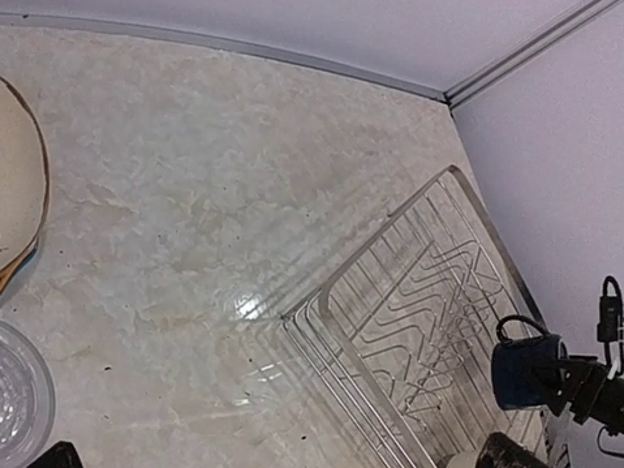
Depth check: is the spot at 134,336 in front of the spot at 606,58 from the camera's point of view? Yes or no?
yes
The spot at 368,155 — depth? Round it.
Estimated at 25 inches.
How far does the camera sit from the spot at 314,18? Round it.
About 23 inches from the camera.
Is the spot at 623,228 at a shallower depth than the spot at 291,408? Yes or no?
no
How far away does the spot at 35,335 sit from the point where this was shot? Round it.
Depth: 12 inches.
